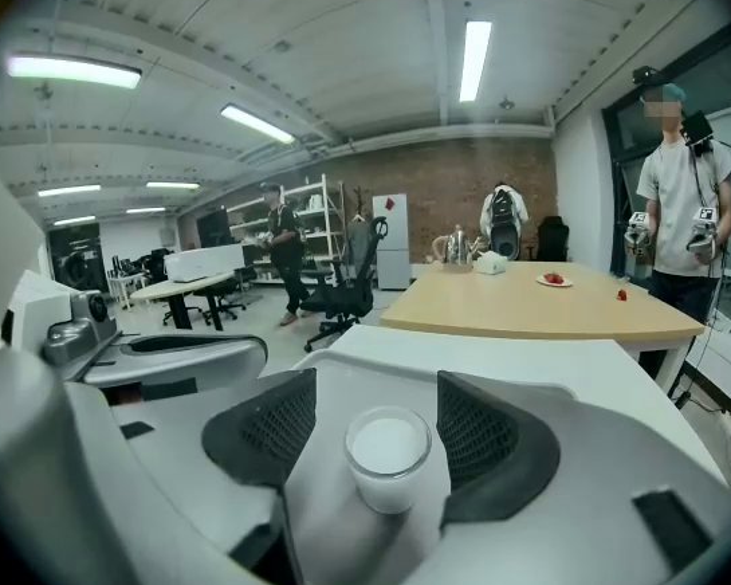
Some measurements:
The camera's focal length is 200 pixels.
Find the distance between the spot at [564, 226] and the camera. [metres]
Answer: Approx. 2.126 m.
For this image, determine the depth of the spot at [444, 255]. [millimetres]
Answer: Approx. 995 mm.
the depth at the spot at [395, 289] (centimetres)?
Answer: Approx. 316.4 cm.
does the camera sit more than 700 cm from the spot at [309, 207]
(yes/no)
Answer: No.
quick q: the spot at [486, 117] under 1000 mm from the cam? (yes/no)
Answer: No.
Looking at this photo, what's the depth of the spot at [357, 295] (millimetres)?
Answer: Approx. 1605 mm.
